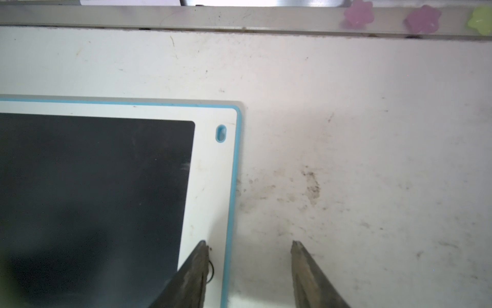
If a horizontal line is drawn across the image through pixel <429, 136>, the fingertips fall below it.
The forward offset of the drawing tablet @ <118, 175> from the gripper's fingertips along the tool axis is 0.026 meters.
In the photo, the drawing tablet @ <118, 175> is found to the left of the gripper.
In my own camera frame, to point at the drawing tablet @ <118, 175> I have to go up.
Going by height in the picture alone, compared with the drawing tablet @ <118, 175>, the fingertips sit lower.
